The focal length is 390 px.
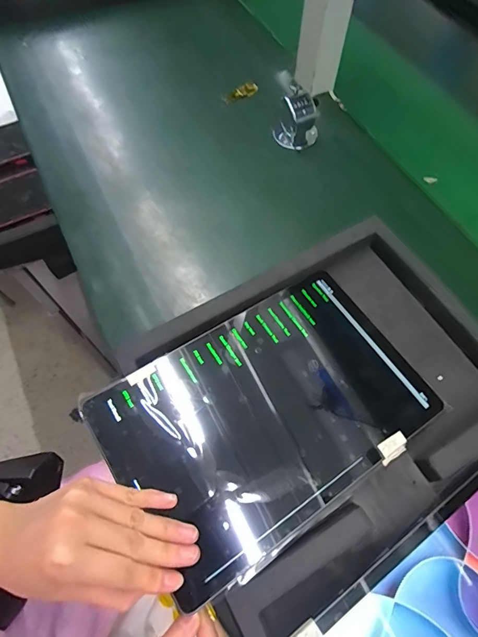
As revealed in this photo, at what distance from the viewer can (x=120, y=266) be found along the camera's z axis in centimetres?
41.7

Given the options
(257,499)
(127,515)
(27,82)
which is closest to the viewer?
(127,515)

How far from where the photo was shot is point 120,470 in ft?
0.942

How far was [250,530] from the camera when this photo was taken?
275 mm

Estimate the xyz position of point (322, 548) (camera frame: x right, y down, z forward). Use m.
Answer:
(0.059, 0.164, 0.274)

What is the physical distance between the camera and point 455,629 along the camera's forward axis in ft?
0.856

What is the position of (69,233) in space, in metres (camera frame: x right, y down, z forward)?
(-0.197, -0.099, 0.447)

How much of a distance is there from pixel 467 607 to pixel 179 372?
266mm

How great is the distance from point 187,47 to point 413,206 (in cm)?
42.7

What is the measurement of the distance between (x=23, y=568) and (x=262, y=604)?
0.511 ft

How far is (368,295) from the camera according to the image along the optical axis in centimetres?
37.6

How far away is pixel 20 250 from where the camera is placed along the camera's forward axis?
1.682 feet

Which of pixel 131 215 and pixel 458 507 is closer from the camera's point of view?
pixel 458 507

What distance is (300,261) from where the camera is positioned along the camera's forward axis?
359 millimetres

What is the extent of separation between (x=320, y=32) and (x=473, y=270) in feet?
1.130

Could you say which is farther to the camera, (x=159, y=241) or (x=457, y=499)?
(x=159, y=241)

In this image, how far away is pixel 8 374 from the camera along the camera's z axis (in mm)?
1290

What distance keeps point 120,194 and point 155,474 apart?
0.330 meters

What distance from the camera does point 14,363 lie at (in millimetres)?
1297

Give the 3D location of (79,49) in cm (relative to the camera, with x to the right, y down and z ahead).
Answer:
(-28.1, -47.3, 67.8)

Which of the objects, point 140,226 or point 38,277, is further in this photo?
point 38,277

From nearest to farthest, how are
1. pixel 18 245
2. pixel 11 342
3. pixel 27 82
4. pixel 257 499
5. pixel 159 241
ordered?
1. pixel 257 499
2. pixel 159 241
3. pixel 18 245
4. pixel 27 82
5. pixel 11 342

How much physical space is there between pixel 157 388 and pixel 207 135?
357 millimetres
